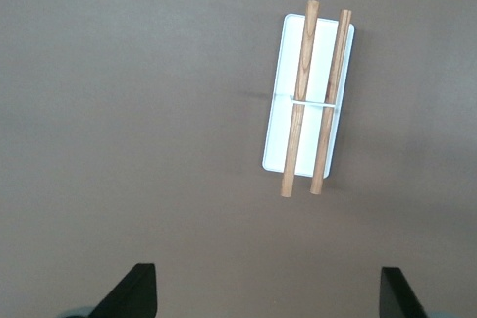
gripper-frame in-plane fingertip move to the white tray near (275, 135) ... left 1.7 cm; up 3.8 cm
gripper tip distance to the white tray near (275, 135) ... 42.9 cm
